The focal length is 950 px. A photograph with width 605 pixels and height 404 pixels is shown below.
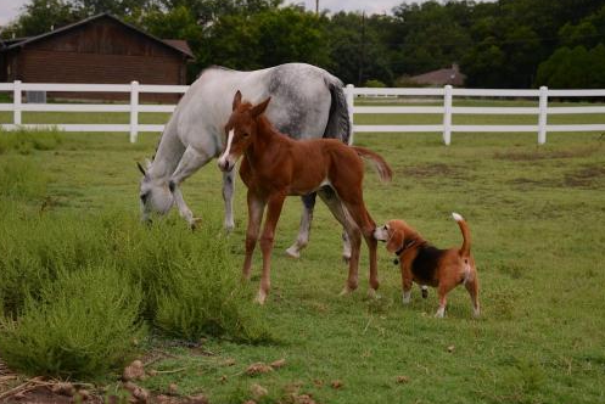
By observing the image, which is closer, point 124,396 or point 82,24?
point 124,396

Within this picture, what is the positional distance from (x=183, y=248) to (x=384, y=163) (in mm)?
1968

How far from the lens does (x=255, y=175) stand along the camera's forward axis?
6.88 m

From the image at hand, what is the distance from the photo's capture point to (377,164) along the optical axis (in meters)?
7.62

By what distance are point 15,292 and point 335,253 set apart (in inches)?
150

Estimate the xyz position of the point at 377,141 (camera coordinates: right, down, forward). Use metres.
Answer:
(1.68, -1.34, 21.06)

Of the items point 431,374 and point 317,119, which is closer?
point 431,374

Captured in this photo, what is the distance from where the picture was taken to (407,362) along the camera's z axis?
5.43 meters

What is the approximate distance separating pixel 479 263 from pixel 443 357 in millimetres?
3138

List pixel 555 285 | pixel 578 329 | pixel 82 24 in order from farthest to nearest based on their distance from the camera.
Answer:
pixel 82 24, pixel 555 285, pixel 578 329

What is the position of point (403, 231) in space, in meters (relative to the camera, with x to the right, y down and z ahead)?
(0.74, 0.22, 6.93)

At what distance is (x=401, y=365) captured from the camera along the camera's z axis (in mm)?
5348

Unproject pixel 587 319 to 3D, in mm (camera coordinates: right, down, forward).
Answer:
(1978, 816, 6580)

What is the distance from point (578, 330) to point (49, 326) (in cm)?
346

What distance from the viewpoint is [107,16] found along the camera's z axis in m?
52.0

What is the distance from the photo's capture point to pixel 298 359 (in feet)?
17.4

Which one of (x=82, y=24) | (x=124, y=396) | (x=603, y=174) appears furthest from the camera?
(x=82, y=24)

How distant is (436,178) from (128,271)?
948 centimetres

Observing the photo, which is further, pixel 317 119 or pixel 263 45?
pixel 263 45

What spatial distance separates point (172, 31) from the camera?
231 feet

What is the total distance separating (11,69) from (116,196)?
43797 mm

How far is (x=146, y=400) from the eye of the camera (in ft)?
14.5

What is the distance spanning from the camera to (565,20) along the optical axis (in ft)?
256
